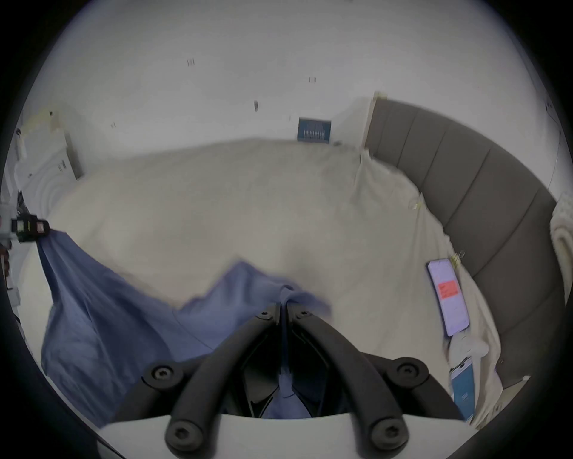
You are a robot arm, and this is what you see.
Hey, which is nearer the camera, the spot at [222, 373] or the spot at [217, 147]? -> the spot at [222, 373]
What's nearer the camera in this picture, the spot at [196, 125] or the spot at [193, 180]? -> the spot at [193, 180]
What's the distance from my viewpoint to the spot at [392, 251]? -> approx. 11.6 inches
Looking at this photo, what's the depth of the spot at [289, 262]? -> approx. 10.9 inches
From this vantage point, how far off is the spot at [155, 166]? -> approx. 21.5 inches
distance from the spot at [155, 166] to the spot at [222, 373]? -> approx. 31.6 inches
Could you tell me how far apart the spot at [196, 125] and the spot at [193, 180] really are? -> approx. 20.9 inches
